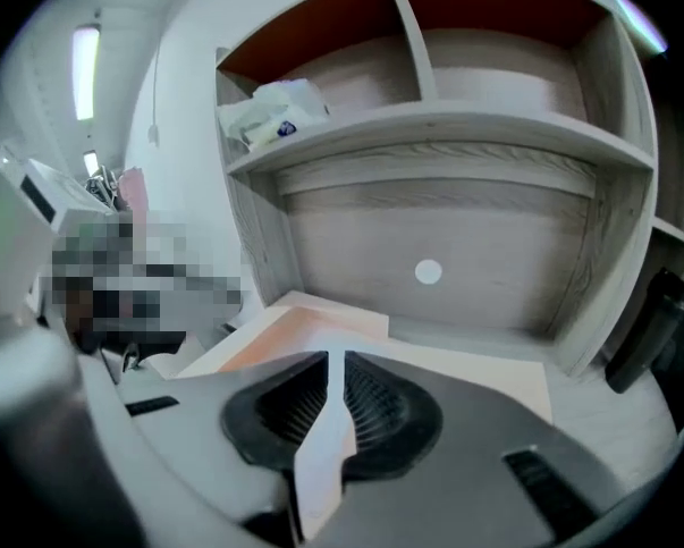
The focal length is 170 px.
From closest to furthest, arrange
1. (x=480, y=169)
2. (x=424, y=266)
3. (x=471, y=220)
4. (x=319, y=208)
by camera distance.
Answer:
(x=480, y=169) < (x=471, y=220) < (x=424, y=266) < (x=319, y=208)

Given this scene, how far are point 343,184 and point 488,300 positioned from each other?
0.348 metres

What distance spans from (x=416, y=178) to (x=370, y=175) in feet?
0.246

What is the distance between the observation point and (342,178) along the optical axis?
27.7cm

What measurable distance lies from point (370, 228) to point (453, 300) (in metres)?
0.214

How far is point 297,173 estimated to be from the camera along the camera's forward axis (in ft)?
0.992

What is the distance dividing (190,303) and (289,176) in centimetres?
31.4

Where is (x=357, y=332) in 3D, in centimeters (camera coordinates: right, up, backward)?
(3.1, -11.5, -32.5)

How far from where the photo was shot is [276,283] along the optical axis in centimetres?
36.8

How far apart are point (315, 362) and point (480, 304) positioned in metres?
0.339

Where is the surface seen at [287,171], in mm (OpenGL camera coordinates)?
(-110, 207, -308)

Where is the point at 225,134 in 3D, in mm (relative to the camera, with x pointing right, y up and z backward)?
(-198, 237, -206)

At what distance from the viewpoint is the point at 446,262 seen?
0.914ft

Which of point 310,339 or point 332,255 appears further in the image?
point 332,255

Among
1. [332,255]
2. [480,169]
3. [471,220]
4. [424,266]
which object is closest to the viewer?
[480,169]

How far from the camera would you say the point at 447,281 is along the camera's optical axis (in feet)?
0.959

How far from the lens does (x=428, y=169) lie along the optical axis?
21.6cm

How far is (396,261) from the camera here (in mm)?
320

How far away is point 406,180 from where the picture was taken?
0.245 meters

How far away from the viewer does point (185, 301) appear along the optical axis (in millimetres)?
85

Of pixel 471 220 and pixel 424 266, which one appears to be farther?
pixel 424 266

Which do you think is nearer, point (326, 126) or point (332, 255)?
point (326, 126)

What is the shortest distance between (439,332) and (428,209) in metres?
0.236
